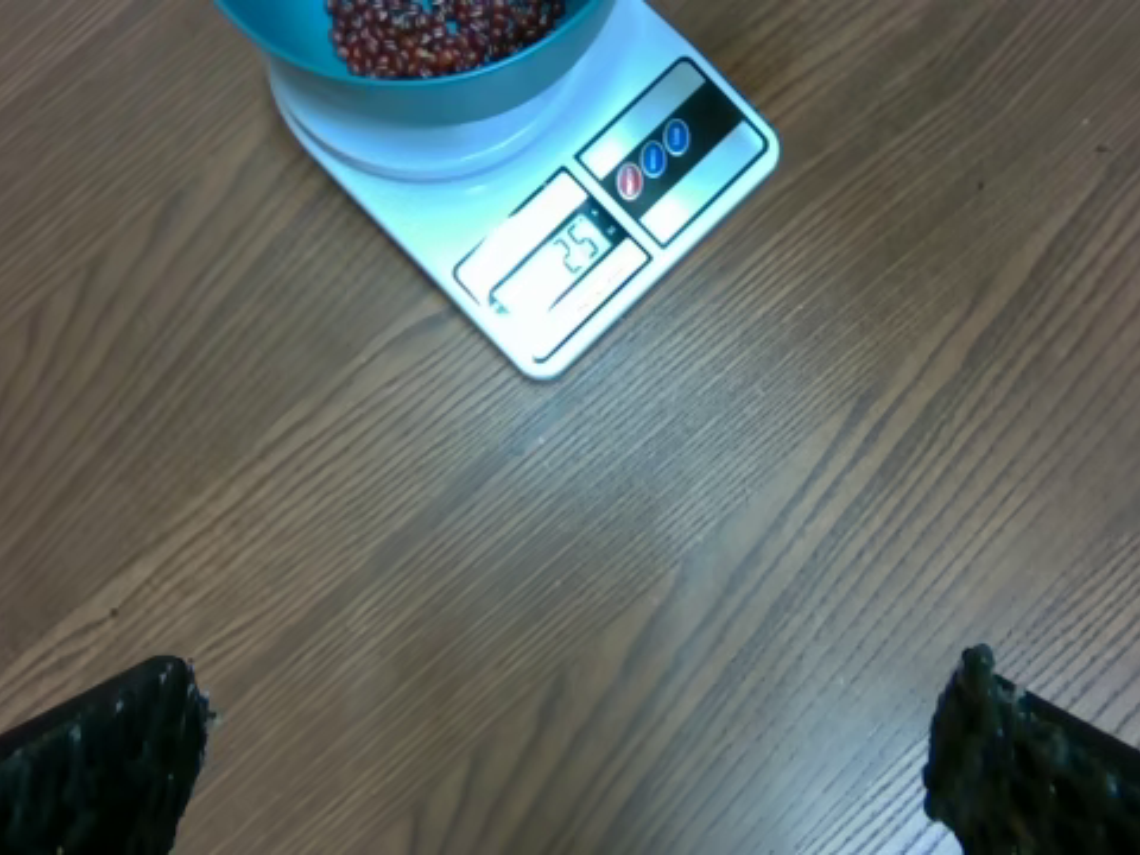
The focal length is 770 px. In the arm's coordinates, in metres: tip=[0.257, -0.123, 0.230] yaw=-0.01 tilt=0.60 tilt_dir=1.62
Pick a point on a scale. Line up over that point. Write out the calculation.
Scale: pixel (545, 203)
Where the gripper would land: (593, 587)
Gap right in the image ≈ -0.022 m
Gap up in the image ≈ 0.162 m
Image right, in the arm's axes = (cos(yaw), sin(yaw)) = (cos(-0.01), sin(-0.01)) = (1.000, -0.010)
Image up, in the arm's axes = (-sin(yaw), cos(yaw)) = (0.010, 1.000)
Move = gap right × image right + gap up × image up = -0.022 × (1.000, -0.010) + 0.162 × (0.010, 1.000) = (-0.020, 0.162) m
New position = tip + move = (0.257, -0.123) + (-0.020, 0.162) = (0.237, 0.039) m
Length of the move = √((-0.020)² + 0.162²) = 0.163 m
Lined up already (within 0.02 m)? 0.163 ≥ 0.02, so no
